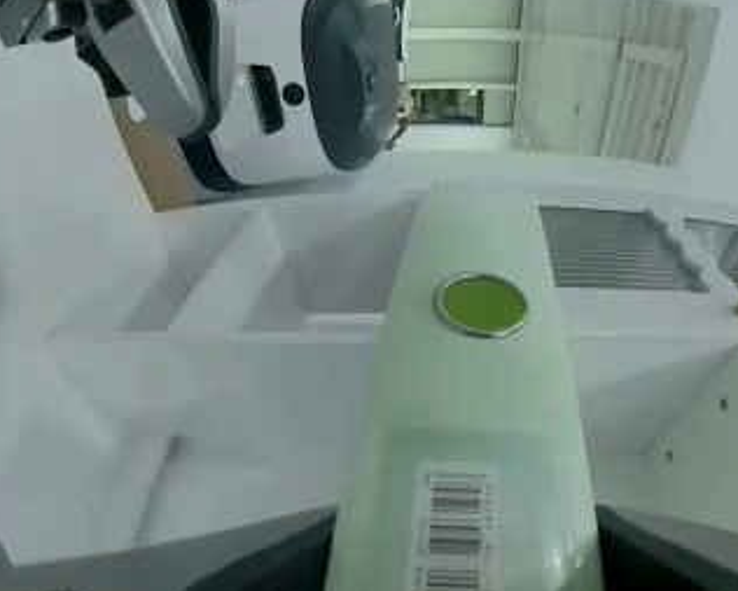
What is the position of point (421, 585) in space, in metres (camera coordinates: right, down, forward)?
(0.008, 0.065, 0.065)

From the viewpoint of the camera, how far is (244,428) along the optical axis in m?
0.464

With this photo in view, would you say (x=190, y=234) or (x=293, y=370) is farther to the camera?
(x=190, y=234)

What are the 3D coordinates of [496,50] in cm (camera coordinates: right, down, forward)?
(153.4, -342.2, 414.8)

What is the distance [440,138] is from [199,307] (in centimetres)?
528.6

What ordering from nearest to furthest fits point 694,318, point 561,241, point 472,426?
1. point 472,426
2. point 694,318
3. point 561,241

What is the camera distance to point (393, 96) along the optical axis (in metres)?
0.978

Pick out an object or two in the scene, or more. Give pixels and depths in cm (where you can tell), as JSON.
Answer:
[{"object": "round green button", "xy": [482, 304]}, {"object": "white barcode sticker", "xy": [451, 543], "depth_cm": 7.0}]

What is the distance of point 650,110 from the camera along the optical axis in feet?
5.073

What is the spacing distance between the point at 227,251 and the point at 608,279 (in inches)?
18.00

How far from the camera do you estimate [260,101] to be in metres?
0.811

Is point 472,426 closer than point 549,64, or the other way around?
point 472,426

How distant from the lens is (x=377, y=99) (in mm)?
825

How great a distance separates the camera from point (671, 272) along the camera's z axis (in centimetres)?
27.9

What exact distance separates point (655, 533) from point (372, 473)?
2.94 inches

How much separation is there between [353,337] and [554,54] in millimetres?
3958

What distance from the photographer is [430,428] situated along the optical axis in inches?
3.65

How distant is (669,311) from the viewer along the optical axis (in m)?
0.238
